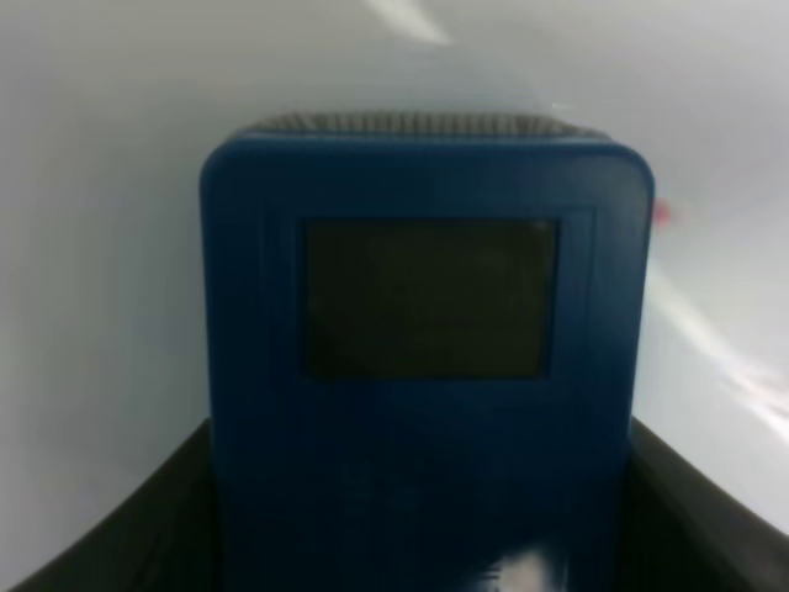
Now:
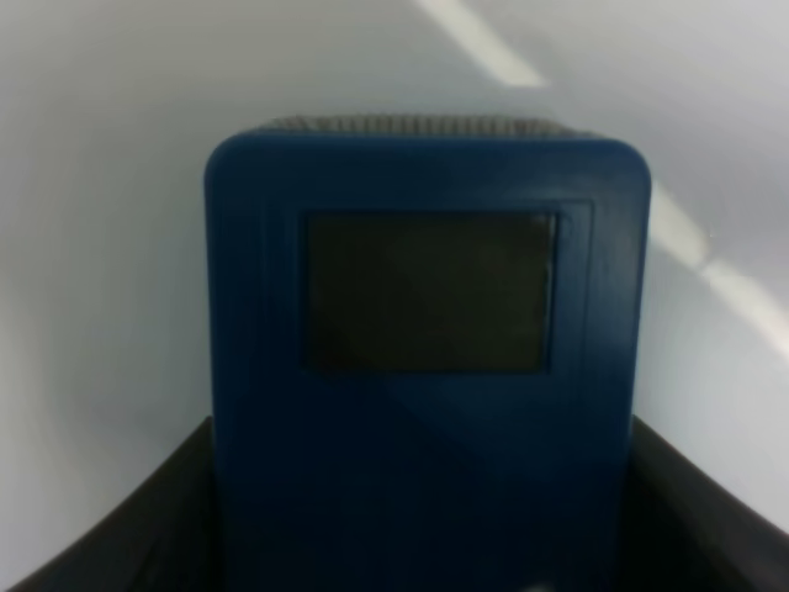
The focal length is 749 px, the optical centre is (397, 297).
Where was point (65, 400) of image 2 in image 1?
out of view
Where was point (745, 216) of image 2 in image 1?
hidden
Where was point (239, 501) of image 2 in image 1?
moved
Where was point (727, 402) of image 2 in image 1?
hidden
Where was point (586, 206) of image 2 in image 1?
moved
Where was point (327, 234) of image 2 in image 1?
moved
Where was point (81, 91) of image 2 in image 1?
out of view
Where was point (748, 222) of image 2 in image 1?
hidden
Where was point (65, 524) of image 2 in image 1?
out of view
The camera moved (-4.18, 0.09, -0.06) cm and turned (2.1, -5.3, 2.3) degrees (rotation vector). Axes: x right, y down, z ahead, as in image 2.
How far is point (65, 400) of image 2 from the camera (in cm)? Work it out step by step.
Match in image 1: out of view, so can't triangulate
Depth by eye ≈ 15.0 cm
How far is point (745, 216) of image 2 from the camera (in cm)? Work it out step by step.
Match in image 1: hidden, so can't triangulate
Depth by eye ≈ 14.4 cm
